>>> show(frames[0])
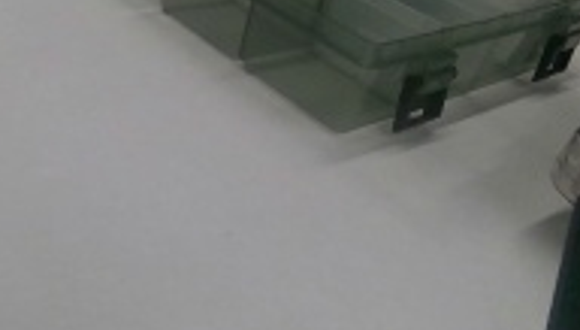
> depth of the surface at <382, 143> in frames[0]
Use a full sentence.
In camera coordinates, the surface at <382, 143> in frames[0] has a depth of 0.284 meters.
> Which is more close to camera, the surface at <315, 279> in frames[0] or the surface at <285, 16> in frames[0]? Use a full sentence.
Between the surface at <315, 279> in frames[0] and the surface at <285, 16> in frames[0], the lens is nearest to the surface at <315, 279> in frames[0].
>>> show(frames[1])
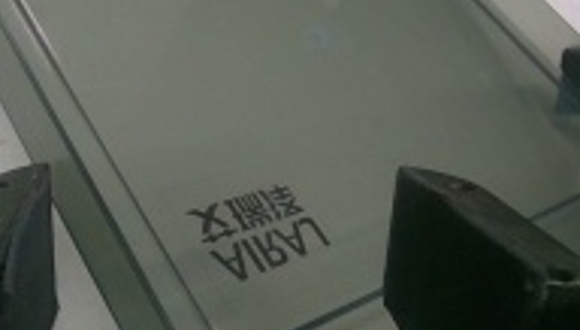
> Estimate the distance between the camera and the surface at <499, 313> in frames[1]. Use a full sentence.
The surface at <499, 313> in frames[1] sits 0.076 meters from the camera.
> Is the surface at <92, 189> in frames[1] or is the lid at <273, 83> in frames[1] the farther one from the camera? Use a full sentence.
Checking the surface at <92, 189> in frames[1] against the lid at <273, 83> in frames[1], the farther from the camera turns out to be the lid at <273, 83> in frames[1].
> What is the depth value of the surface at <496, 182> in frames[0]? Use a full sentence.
The estimated depth of the surface at <496, 182> in frames[0] from the camera is 0.282 meters.
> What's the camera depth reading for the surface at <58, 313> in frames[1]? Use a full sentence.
The surface at <58, 313> in frames[1] has a depth from the camera of 0.105 meters.
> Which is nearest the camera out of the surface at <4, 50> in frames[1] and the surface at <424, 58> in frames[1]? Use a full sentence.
Of the surface at <424, 58> in frames[1] and the surface at <4, 50> in frames[1], the one nearer the lens is the surface at <4, 50> in frames[1].
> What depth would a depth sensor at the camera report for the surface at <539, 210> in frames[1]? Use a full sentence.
From where the picture was taken, the surface at <539, 210> in frames[1] is about 0.204 meters away.
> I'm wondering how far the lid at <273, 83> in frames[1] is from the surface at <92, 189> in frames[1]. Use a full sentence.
Measured in 3D, the distance from the surface at <92, 189> in frames[1] to the lid at <273, 83> in frames[1] is 0.083 meters.
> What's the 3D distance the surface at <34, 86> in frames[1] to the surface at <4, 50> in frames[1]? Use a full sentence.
Measured in 3D, the distance from the surface at <34, 86> in frames[1] to the surface at <4, 50> in frames[1] is 0.019 meters.
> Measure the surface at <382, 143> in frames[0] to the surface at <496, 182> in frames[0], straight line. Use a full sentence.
The estimated distance from the surface at <496, 182> in frames[0] to the surface at <382, 143> in frames[0] is 0.047 meters.
